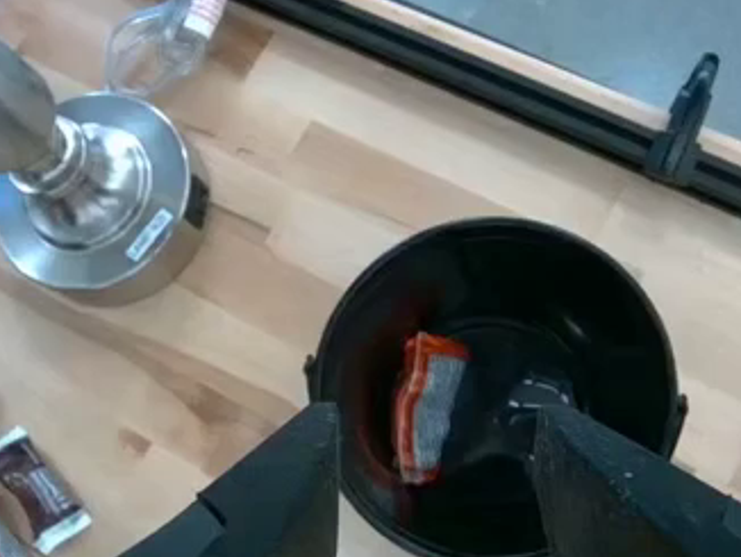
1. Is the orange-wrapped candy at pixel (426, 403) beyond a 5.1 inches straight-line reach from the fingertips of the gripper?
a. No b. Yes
b
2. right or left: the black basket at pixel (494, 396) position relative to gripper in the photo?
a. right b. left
a
